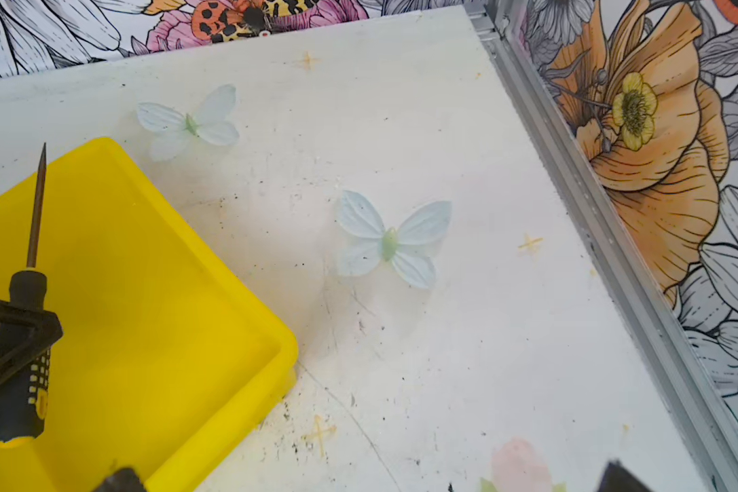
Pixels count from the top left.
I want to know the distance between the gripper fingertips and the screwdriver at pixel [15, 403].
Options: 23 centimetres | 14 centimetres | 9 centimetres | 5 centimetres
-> 23 centimetres
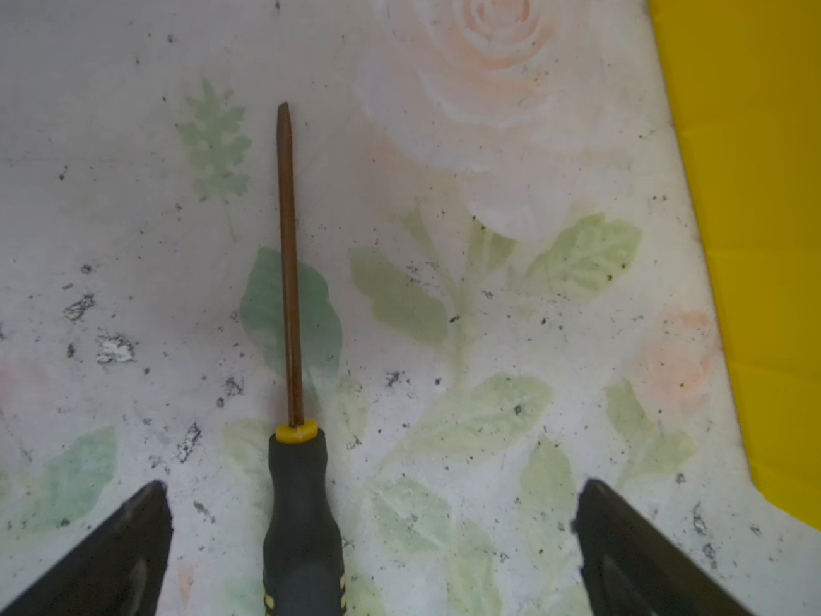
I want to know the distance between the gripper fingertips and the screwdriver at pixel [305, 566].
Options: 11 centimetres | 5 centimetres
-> 5 centimetres
